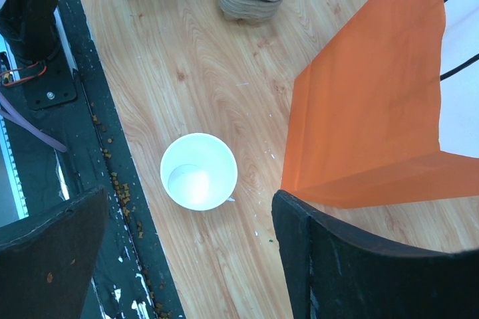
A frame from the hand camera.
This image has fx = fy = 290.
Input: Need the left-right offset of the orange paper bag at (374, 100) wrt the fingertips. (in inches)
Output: It comes to 6.9 in right.
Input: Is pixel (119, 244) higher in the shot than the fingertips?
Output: No.
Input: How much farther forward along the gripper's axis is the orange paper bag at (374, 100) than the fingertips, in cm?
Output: 14.0 cm forward.
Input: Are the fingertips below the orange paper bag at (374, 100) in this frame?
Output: Yes.
